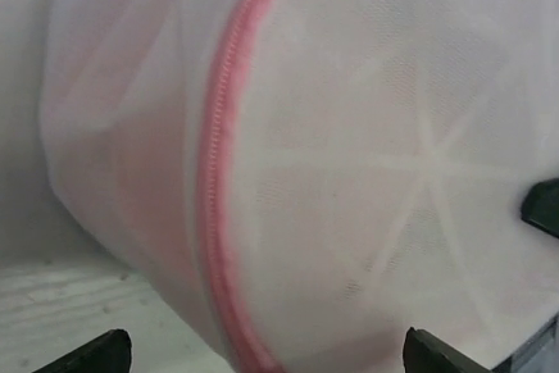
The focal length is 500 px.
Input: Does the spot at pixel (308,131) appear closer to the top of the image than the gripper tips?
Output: yes
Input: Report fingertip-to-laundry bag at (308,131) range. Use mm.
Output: 64mm
